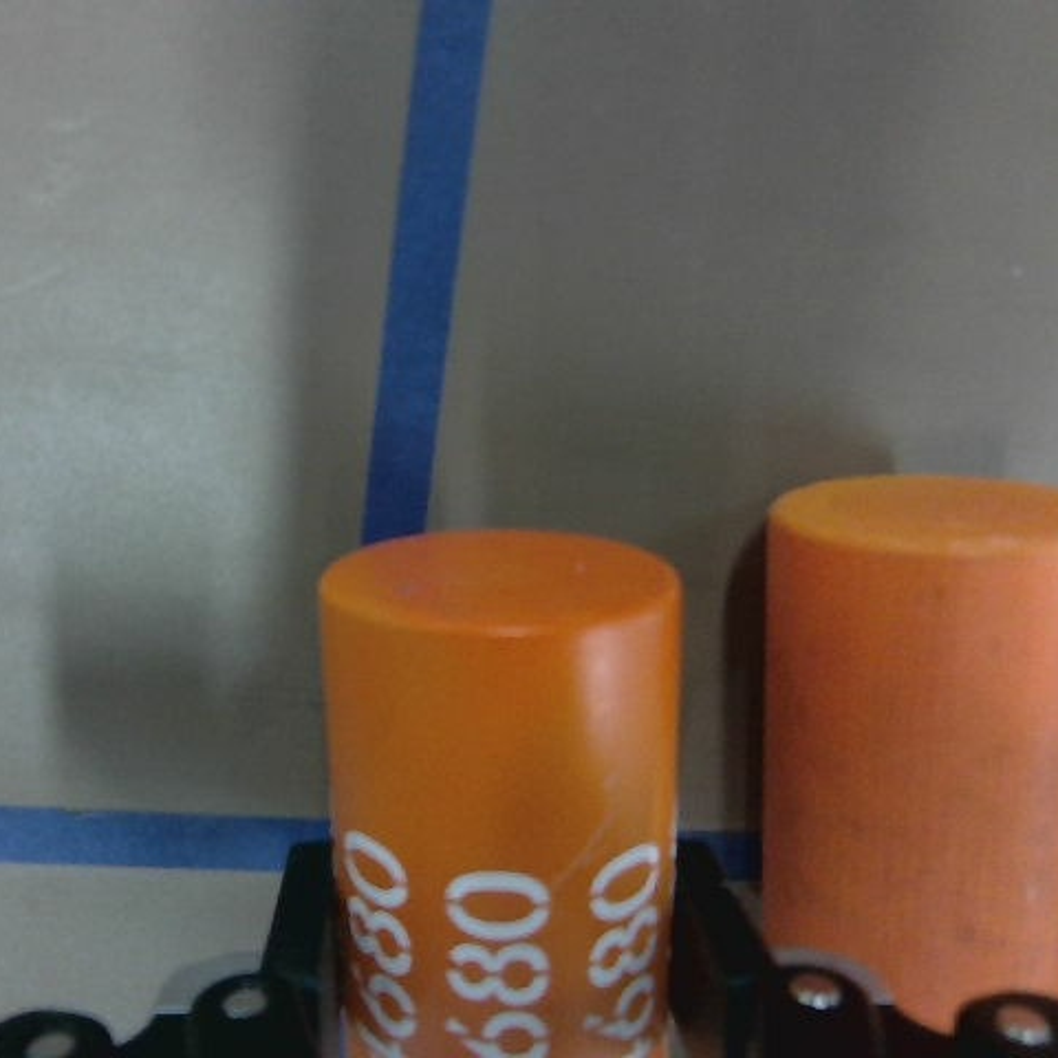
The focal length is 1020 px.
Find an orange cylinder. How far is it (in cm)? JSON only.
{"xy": [501, 666], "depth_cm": 11.3}
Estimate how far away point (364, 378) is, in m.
0.156
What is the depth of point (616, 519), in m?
0.168
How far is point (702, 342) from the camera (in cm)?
16.4
